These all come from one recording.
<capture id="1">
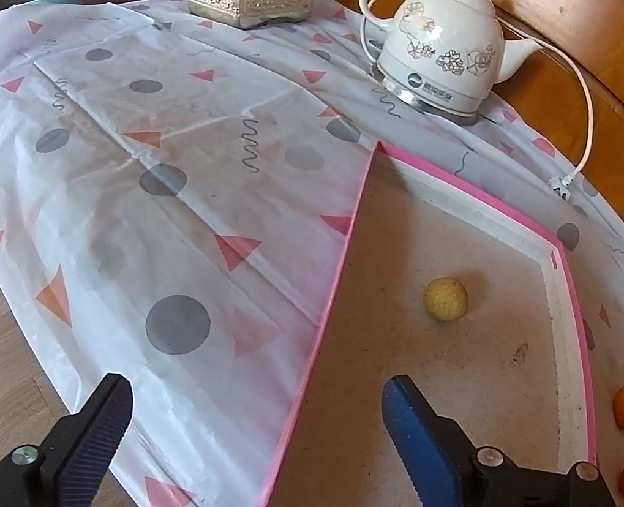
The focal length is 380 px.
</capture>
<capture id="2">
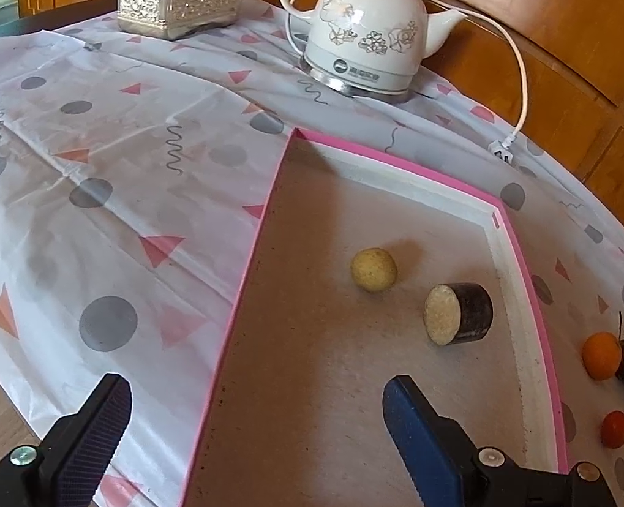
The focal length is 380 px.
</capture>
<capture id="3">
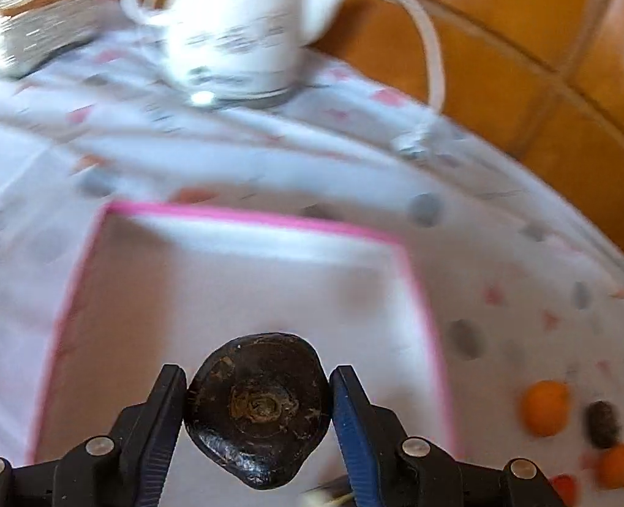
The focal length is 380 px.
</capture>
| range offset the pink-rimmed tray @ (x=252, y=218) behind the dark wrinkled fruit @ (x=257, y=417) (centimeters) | 12.1 |
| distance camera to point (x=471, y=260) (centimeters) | 30.1 |
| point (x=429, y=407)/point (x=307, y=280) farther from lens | point (x=307, y=280) |
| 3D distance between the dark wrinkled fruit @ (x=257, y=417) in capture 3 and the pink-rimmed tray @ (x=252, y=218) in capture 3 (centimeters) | 14.0 |
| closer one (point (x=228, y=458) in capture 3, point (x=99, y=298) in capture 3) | point (x=228, y=458) in capture 3 |
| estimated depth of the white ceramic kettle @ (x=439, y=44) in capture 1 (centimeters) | 35.9 |
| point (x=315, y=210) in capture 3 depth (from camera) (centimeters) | 27.9 |
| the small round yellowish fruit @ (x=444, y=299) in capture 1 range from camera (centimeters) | 20.0 |
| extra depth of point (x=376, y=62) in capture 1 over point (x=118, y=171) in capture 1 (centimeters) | 23.5 |
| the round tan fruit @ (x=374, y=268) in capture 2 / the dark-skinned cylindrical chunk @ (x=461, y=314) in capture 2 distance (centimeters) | 5.5 |
